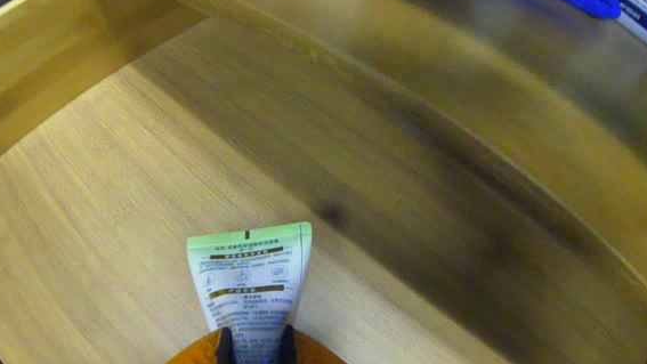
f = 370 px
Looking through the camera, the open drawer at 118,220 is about eighteen centimetres away.
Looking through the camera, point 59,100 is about twenty-one centimetres away.
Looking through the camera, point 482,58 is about eleven centimetres away.
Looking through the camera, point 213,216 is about nineteen centimetres away.
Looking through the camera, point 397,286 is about eighteen centimetres away.
